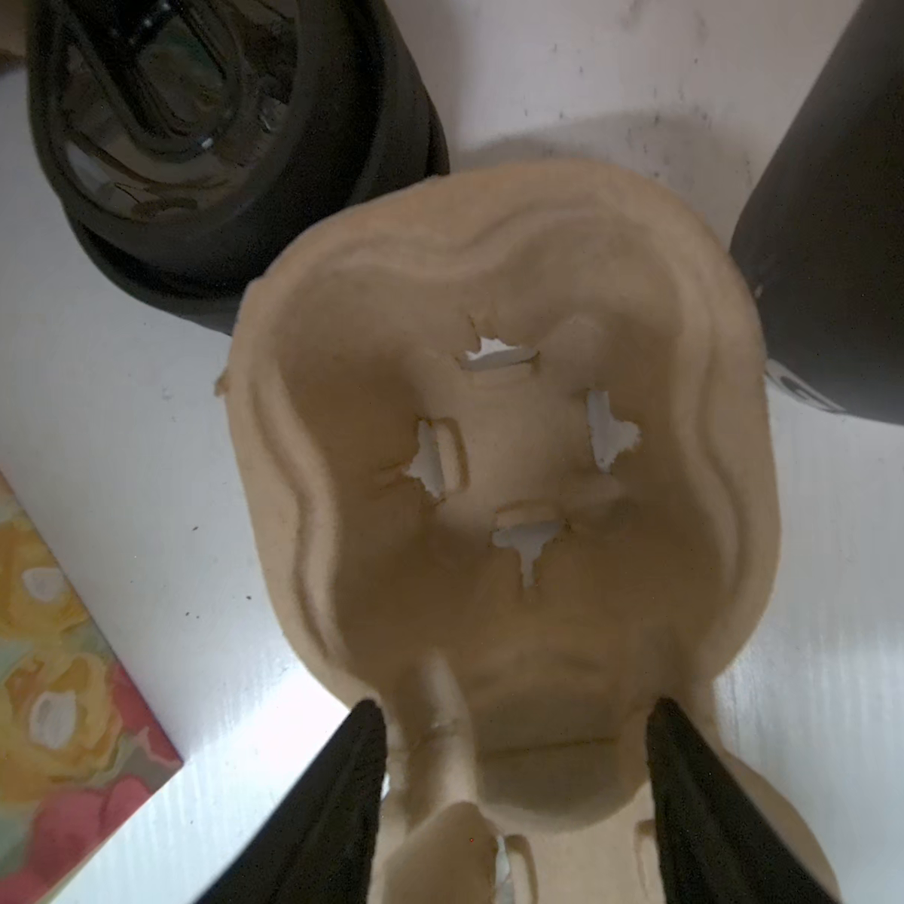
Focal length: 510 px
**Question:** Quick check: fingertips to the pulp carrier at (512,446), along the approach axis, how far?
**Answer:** Roughly 6 cm

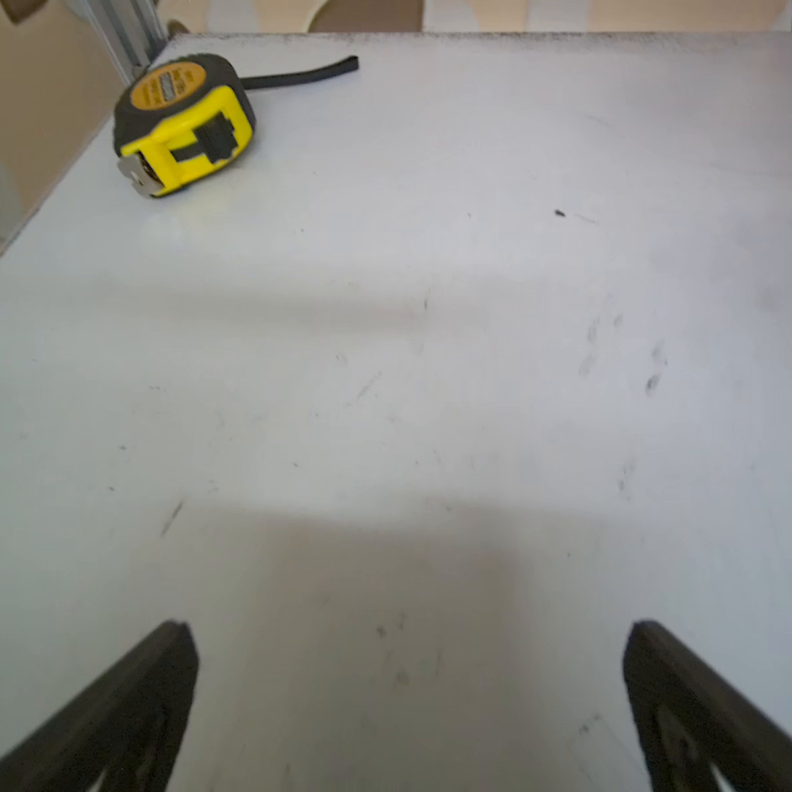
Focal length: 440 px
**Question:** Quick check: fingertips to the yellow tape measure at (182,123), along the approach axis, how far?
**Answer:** Roughly 19 cm

